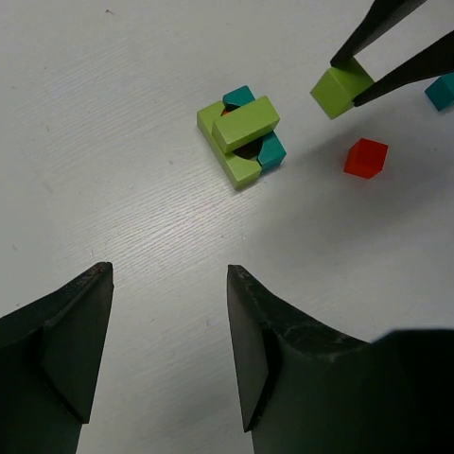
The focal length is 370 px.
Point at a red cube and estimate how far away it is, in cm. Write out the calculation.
Position in the image: (365, 160)
Opposite edges: (361, 176), (371, 140)
Size in pixels = sqrt((371 - 361)^2 + (176 - 140)^2) = 37 px
Actual size ≈ 3.2 cm
Distance = focal length * actual size / size in pixels = 370 * 3.2 / 37 = 32.0 cm
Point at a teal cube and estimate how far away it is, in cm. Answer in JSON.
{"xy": [451, 87], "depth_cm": 32.9}
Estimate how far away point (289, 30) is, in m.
0.371
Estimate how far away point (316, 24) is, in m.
0.371
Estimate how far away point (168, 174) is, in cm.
35.3
